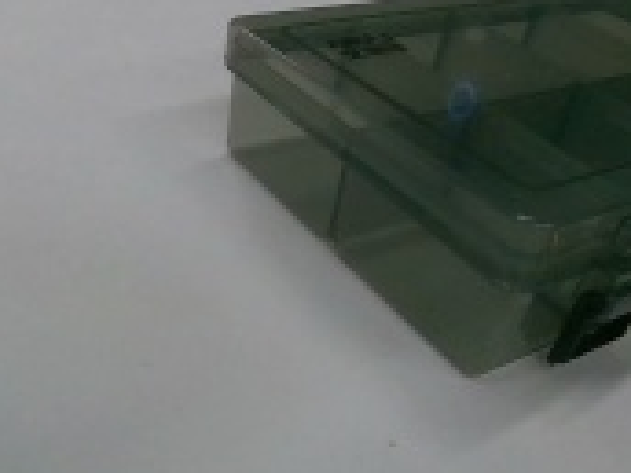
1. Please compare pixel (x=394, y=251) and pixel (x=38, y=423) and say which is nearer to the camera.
pixel (x=38, y=423)
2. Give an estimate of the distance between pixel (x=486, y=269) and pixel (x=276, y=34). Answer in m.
0.113 metres
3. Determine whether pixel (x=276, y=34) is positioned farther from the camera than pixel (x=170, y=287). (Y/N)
Y
